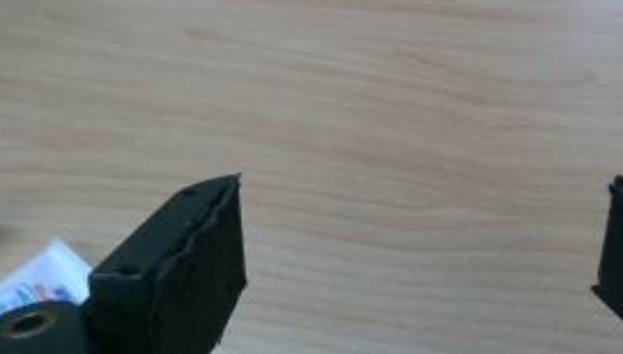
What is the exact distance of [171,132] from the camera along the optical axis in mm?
232

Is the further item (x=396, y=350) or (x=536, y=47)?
(x=536, y=47)

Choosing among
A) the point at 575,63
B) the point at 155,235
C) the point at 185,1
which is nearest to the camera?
the point at 155,235

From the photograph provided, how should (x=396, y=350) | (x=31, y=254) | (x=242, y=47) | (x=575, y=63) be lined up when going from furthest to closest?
1. (x=242, y=47)
2. (x=575, y=63)
3. (x=31, y=254)
4. (x=396, y=350)

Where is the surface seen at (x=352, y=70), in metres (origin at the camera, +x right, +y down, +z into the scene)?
(0.021, -0.053, 0.248)

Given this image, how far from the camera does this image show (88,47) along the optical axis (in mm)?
284

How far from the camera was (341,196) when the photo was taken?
19.7 centimetres

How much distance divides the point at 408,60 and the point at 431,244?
0.109 meters

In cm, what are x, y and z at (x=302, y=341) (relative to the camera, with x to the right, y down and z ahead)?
(-0.2, 5.2, 16.1)

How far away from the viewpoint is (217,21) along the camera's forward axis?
0.289m

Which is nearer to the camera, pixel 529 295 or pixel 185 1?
pixel 529 295

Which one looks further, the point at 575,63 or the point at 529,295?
the point at 575,63

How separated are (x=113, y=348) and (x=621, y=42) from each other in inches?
10.64

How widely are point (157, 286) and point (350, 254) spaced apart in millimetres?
118

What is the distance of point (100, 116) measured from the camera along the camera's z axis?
0.806ft

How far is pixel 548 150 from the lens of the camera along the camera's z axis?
0.200 meters

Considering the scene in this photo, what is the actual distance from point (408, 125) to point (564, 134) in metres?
0.068

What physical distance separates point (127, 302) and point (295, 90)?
0.185 meters

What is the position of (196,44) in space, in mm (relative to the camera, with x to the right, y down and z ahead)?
(-60, -70, 275)

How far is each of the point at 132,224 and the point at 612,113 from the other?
208mm

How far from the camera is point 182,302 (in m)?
0.074

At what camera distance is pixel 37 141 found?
0.782 feet

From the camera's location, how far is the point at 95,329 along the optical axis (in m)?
0.069
